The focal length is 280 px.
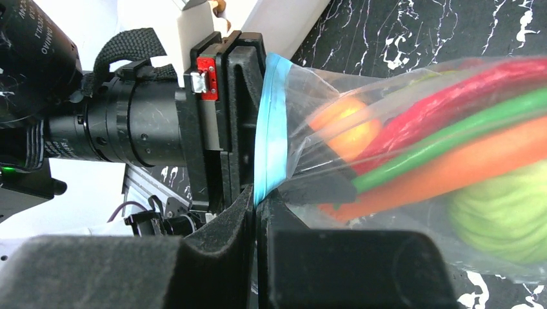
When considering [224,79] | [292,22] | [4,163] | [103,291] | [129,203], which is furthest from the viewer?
[129,203]

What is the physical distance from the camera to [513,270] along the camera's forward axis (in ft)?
0.895

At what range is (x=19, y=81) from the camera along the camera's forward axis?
0.378ft

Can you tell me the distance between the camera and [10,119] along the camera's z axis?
12.7cm

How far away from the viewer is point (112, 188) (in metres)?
0.761

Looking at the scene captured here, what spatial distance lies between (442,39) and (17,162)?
0.390m

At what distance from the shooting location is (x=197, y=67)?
127 millimetres

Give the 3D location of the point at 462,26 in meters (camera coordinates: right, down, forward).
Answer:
(0.204, -0.142, 0.299)

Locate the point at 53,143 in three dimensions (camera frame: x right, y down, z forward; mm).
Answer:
(-125, -8, 157)

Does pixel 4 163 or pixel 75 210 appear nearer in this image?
pixel 4 163

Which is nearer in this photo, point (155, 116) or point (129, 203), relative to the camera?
point (155, 116)

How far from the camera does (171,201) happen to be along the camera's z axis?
2.088 feet

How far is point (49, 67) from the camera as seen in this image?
0.402 feet

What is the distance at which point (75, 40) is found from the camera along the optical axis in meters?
0.592

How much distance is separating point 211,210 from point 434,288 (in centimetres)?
14.5

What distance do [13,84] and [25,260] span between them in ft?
0.395

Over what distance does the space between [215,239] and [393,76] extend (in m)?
0.331

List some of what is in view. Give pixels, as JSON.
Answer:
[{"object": "carrot", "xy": [451, 170]}]
